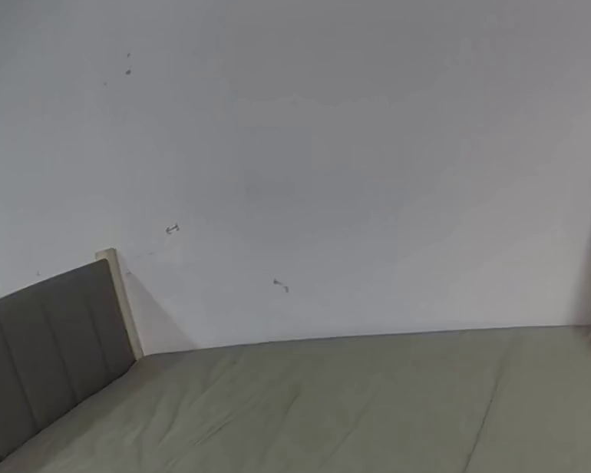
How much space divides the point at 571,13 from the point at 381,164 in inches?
26.00

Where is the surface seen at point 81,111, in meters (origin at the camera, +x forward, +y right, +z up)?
(1.458, -0.763, 0.478)

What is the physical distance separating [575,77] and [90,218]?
1538mm

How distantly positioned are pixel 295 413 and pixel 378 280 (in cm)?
50.4

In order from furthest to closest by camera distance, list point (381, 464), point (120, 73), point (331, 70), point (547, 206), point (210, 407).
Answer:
point (120, 73) → point (331, 70) → point (547, 206) → point (210, 407) → point (381, 464)

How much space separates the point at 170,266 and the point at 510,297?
1034mm

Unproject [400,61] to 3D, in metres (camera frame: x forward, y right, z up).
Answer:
(1.096, 0.243, 0.472)

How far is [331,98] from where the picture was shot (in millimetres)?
1167

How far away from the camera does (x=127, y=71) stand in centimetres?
137.5

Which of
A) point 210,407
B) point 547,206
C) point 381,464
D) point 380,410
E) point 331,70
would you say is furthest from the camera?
point 331,70

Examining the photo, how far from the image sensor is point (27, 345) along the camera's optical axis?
104.9 centimetres

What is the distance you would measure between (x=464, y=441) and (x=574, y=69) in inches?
37.86

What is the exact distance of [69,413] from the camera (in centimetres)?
106.1

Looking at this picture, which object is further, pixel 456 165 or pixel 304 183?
pixel 304 183

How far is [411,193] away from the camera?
3.685ft

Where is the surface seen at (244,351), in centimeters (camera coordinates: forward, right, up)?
(125.6, -15.6, -32.7)

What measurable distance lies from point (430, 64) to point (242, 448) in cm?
99.4

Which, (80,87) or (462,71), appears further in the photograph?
(80,87)

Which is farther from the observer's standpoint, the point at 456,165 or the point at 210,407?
the point at 456,165

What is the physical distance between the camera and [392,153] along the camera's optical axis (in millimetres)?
1130

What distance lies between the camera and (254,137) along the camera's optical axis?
1.25 metres

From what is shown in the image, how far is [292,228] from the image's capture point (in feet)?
4.09

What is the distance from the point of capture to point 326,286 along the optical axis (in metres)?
1.23
